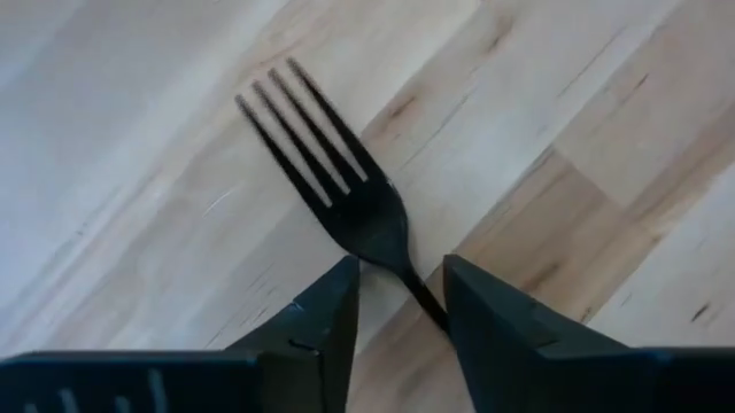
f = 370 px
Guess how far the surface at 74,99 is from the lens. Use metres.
0.099
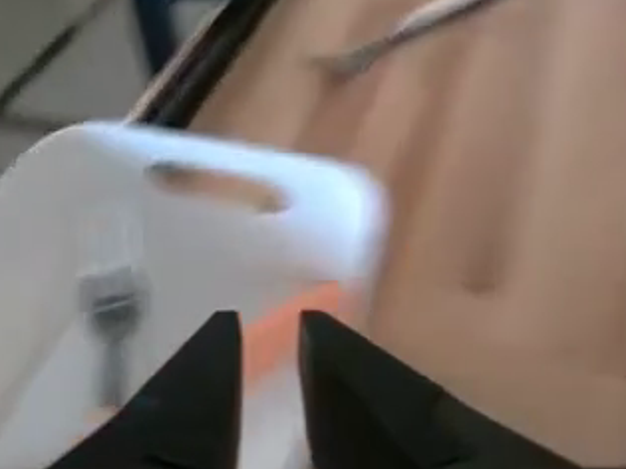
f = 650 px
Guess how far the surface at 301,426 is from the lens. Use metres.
0.243
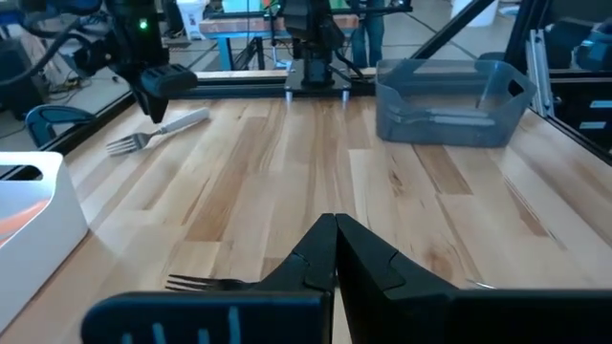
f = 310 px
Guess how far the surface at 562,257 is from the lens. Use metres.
0.264
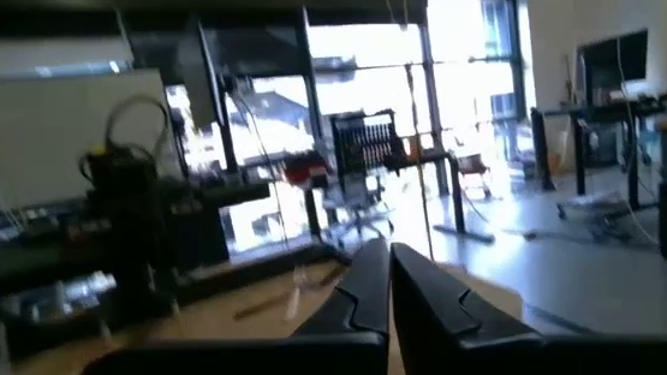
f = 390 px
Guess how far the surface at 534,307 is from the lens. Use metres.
2.106
